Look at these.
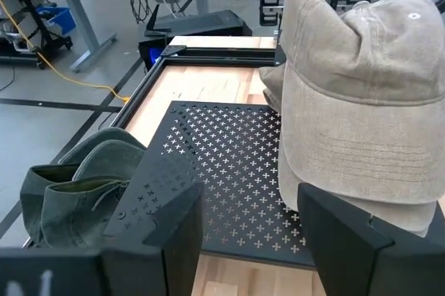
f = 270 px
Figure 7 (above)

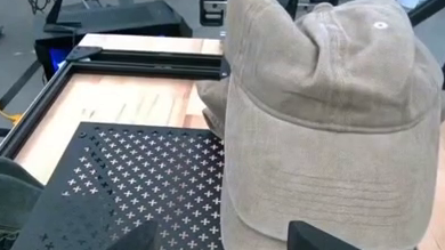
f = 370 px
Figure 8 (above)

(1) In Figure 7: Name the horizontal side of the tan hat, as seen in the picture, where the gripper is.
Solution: left
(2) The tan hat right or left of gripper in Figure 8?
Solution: right
